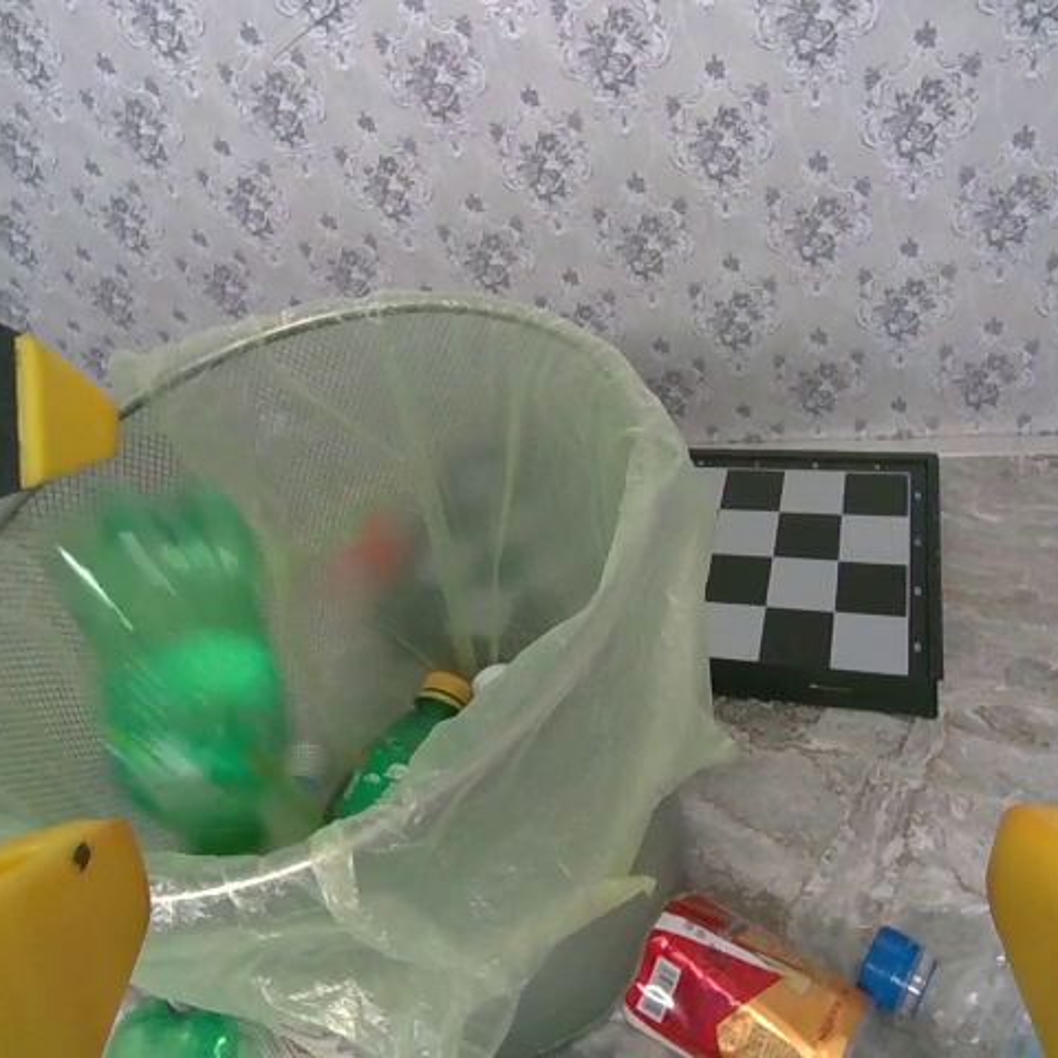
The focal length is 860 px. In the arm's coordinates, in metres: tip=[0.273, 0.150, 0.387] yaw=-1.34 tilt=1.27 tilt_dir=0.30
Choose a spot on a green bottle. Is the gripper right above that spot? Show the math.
Green bottle: at (446, 693)
Going straight down, the gripper lands: below the picture
Gap right in the picture ≈ -0.146 m
Gap up in the picture ≈ 0.274 m
Picture right, in the arm's axes = (cos(yaw), sin(yaw)) = (cos(-1.34), sin(-1.34)) = (0.229, -0.973)
Picture up, in the arm's axes = (-sin(yaw), cos(yaw)) = (0.973, 0.229)
Move = gap right × picture right + gap up × picture up = -0.146 × (0.229, -0.973) + 0.274 × (0.973, 0.229) = (0.233, 0.205) m
Target = tip + move = (0.273, 0.150) + (0.233, 0.205) = (0.506, 0.355) m
Distance to move = √(0.233² + 0.205²) = 0.310 m
Lined up (within 0.02 m)? 0.310 ≥ 0.02, so no
